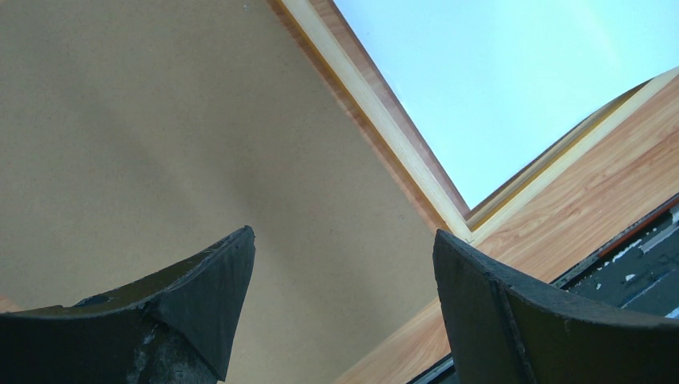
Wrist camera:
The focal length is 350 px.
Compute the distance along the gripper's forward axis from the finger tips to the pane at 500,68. Around 21.0 cm.
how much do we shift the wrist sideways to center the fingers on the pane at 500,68 Right by 14.3 cm.
